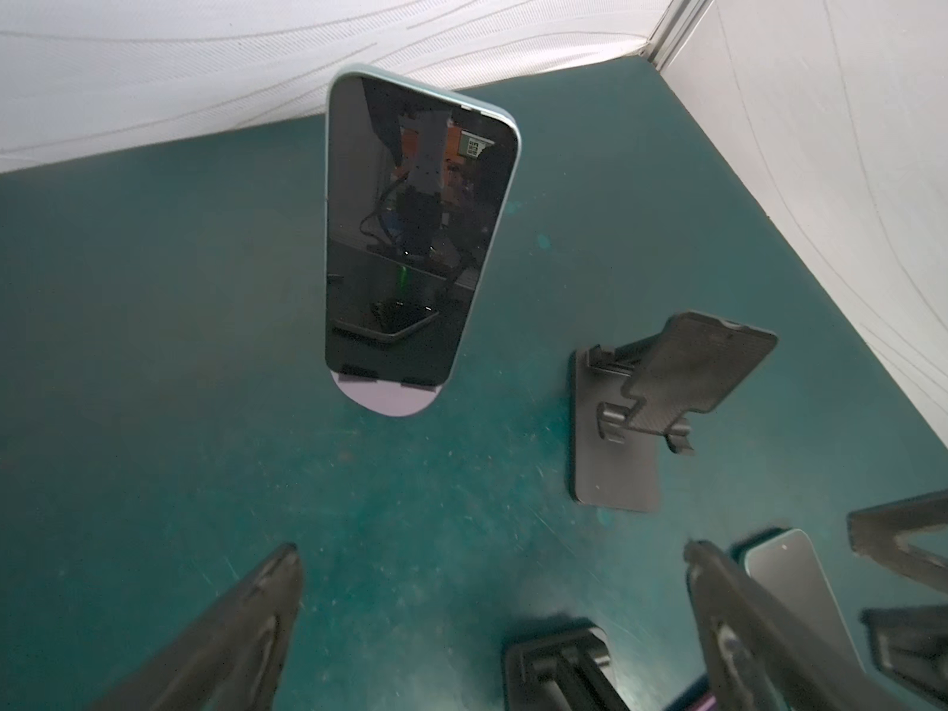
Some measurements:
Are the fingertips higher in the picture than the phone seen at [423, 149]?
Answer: no
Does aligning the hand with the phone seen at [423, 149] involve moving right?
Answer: no
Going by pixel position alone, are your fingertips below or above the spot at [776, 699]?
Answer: above
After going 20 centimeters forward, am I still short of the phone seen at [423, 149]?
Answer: no
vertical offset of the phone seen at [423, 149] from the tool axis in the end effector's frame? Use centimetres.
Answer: up by 8.0 centimeters
